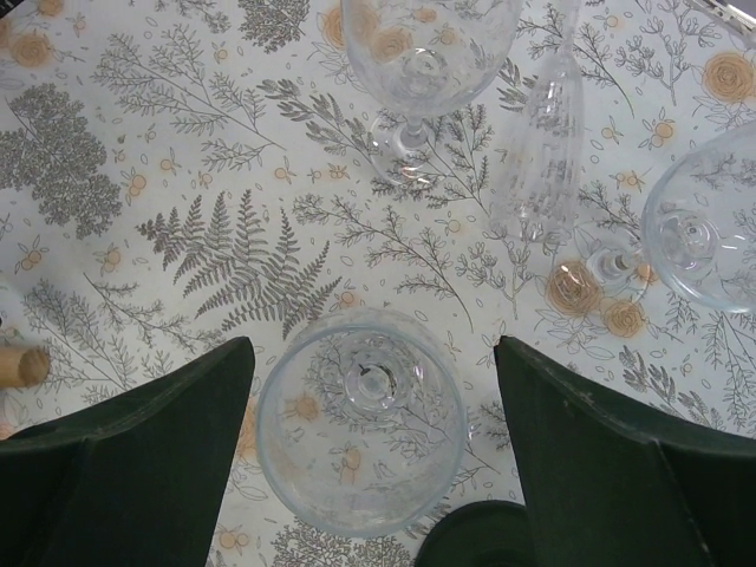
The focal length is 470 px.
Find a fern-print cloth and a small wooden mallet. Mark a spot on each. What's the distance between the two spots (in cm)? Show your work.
Fern-print cloth: at (195, 201), depth ≈ 34.6 cm
Small wooden mallet: at (25, 366), depth ≈ 31.6 cm
Difference across the image ≈ 16.0 cm
Depth difference = 34.6 − 31.6 = 3.0 cm
Total distance = √(difference across the image² + depth difference²) = √(16.0² + 3.0²) = 16.3 cm
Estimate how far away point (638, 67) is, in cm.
34.9
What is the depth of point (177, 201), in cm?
34.6
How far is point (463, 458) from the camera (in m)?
0.325
